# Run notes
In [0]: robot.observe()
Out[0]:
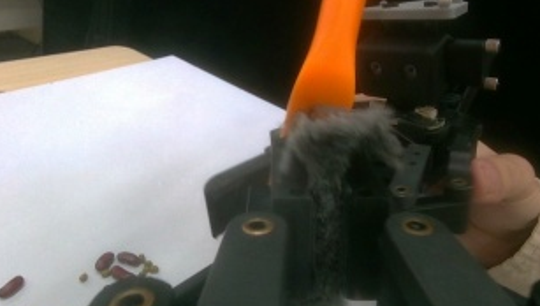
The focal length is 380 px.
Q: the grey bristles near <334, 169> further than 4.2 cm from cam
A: Yes
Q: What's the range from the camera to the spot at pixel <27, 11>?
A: The camera sees the spot at pixel <27, 11> at a depth of 138.2 cm.
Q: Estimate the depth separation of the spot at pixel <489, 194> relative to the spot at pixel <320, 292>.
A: Taking the spot at pixel <320, 292> as the reference, the spot at pixel <489, 194> is farther away by 8.7 cm.
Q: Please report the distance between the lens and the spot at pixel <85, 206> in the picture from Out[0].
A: From the lens, the spot at pixel <85, 206> in the picture from Out[0] is about 28.8 cm away.
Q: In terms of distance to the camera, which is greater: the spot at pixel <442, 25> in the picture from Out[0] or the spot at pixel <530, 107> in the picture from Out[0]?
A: Of the spot at pixel <442, 25> in the picture from Out[0] and the spot at pixel <530, 107> in the picture from Out[0], the camera is farther from the spot at pixel <530, 107> in the picture from Out[0].
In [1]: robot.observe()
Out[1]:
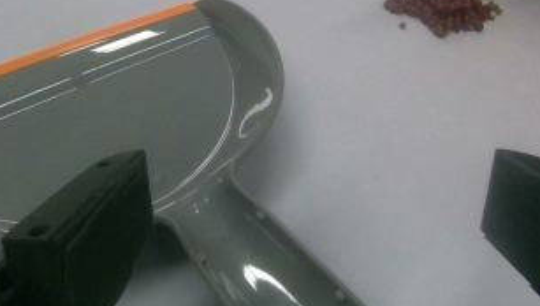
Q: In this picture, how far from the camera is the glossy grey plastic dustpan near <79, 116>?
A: The estimated depth of the glossy grey plastic dustpan near <79, 116> from the camera is 18.9 cm.
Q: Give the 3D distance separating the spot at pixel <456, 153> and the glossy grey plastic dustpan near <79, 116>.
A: The 3D distance between the spot at pixel <456, 153> and the glossy grey plastic dustpan near <79, 116> comes to 18.8 cm.
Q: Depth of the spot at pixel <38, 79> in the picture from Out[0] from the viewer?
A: The camera depth at the spot at pixel <38, 79> in the picture from Out[0] is 45.4 cm.
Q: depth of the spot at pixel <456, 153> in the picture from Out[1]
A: The spot at pixel <456, 153> in the picture from Out[1] lies at roughly 19.0 cm from the camera.
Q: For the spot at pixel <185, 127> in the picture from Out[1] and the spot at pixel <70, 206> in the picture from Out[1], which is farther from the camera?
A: Between the spot at pixel <70, 206> in the picture from Out[1] and the spot at pixel <185, 127> in the picture from Out[1], the one that lies farther from the camera is the spot at pixel <185, 127> in the picture from Out[1].
